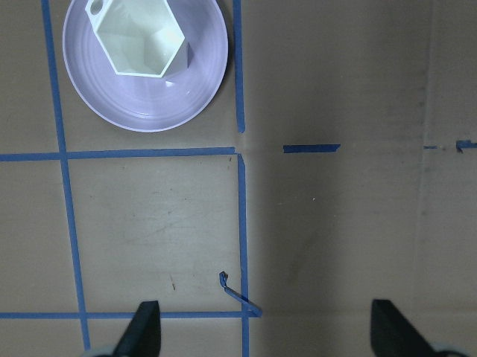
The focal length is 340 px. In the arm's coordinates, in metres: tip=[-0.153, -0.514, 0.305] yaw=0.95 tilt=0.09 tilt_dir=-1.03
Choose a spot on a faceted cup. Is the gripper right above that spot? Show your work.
Faceted cup: pixel (140, 41)
Going straight down, the gripper lands at: (257, 179)
Offset right in the image ≈ -0.146 m
Offset up in the image ≈ 0.176 m
Image right, in the arm's axes = (cos(yaw), sin(yaw)) = (cos(0.95), sin(0.95)) = (0.582, 0.813)
Image up, in the arm's axes = (-sin(yaw), cos(yaw)) = (-0.813, 0.582)
Move = offset right · image right + offset up · image up = -0.146 · (0.582, 0.813) + 0.176 · (-0.813, 0.582) = (-0.228, -0.016) m
Goal = tip + move = (-0.153, -0.514) + (-0.228, -0.016) = (-0.381, -0.530) m
Distance to move = √((-0.228)² + (-0.016)²) = 0.229 m
Lined up (within 0.02 m)? 0.229 ≥ 0.02, so no
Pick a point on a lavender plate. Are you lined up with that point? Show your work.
Lavender plate: pixel (150, 104)
Going straight down, the gripper lands at: (257, 179)
Offset right in the image ≈ -0.139 m
Offset up in the image ≈ 0.100 m
Image right, in the arm's axes = (cos(yaw), sin(yaw)) = (cos(0.95), sin(0.95)) = (0.582, 0.813)
Image up, in the arm's axes = (-sin(yaw), cos(yaw)) = (-0.813, 0.582)
Move = offset right · image right + offset up · image up = -0.139 · (0.582, 0.813) + 0.100 · (-0.813, 0.582) = (-0.162, -0.055) m
Goal = tip + move = (-0.153, -0.514) + (-0.162, -0.055) = (-0.315, -0.569) m
Distance to move = √((-0.162)² + (-0.055)²) = 0.171 m
Lined up (within 0.02 m)? 0.171 ≥ 0.02, so no
